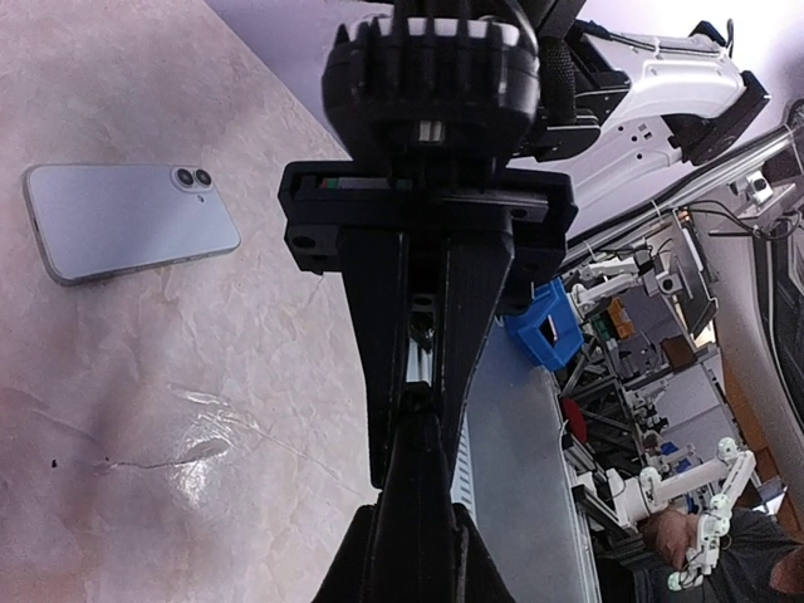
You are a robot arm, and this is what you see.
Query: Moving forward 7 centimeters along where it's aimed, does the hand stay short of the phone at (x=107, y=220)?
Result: yes
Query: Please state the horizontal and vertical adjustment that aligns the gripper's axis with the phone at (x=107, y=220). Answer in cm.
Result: left by 16.4 centimeters, up by 3.8 centimeters
